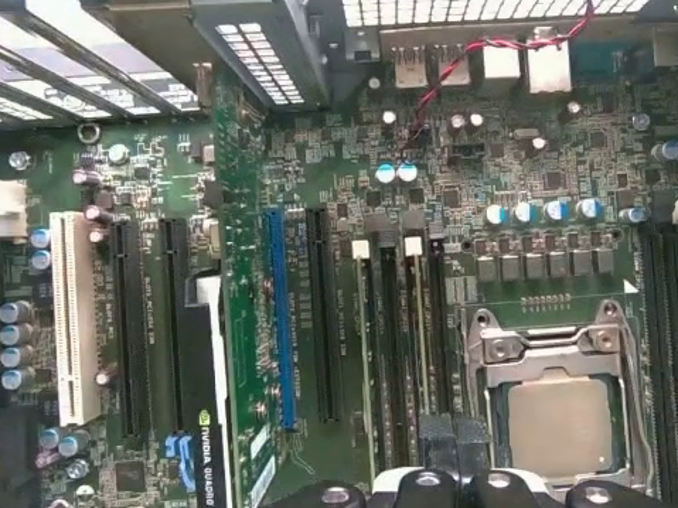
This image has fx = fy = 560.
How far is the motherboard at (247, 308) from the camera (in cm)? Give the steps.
Physical size: about 26.8 cm
Edges: (14, 333), (643, 266)
Size in pixels = sqrt((643 - 14)^2 + (333 - 266)^2) = 633 px
Depth = focal length * physical size / size in pixels = 560 * 26.8 / 633 = 23.7 cm
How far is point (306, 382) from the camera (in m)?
0.240
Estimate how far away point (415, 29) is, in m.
0.212
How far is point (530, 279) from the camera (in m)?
0.241
